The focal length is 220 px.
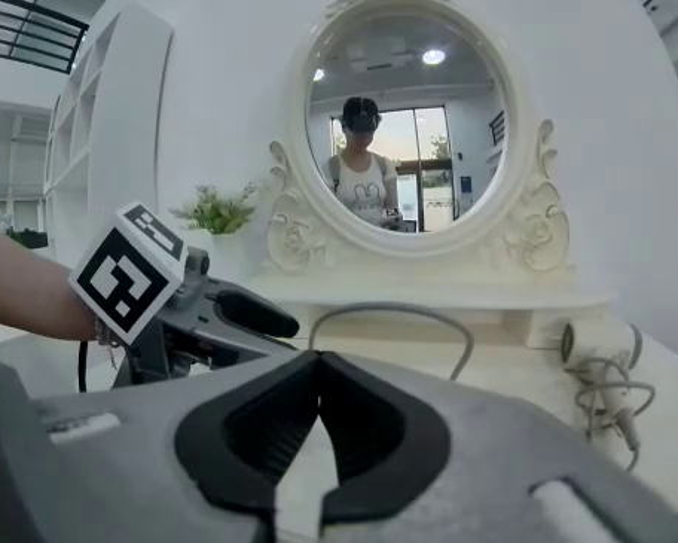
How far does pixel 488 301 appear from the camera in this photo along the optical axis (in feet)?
1.069

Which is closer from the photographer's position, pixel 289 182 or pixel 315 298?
pixel 315 298

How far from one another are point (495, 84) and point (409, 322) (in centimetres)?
56.4

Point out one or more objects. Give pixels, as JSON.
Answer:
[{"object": "hair dryer", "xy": [596, 342]}]

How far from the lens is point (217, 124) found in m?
0.515

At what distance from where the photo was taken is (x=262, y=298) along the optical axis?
253 mm

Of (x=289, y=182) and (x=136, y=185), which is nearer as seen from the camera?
(x=289, y=182)

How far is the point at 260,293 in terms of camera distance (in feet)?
1.395

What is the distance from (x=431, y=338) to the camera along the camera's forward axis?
0.403 m

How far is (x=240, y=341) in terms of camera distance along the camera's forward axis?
0.541 ft

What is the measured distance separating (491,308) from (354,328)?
25.5 centimetres

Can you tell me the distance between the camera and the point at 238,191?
1.605 feet

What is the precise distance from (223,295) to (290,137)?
1.312 feet

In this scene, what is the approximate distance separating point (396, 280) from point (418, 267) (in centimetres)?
5.3

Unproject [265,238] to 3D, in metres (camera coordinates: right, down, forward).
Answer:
(-0.181, -0.078, 0.529)

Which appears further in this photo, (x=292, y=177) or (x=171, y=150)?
(x=171, y=150)

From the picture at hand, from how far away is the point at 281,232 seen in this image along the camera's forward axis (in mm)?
502

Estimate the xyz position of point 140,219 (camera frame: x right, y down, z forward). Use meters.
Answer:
(-0.148, -0.034, 0.128)
